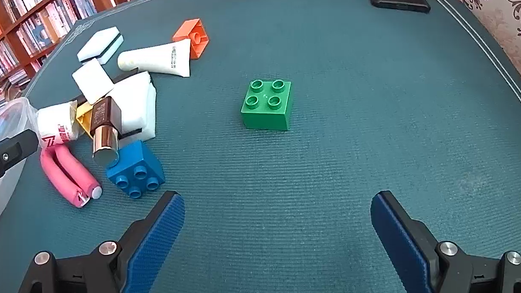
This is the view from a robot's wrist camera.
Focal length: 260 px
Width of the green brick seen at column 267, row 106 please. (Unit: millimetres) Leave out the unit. 33
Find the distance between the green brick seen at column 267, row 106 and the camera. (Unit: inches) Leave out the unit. 7.0
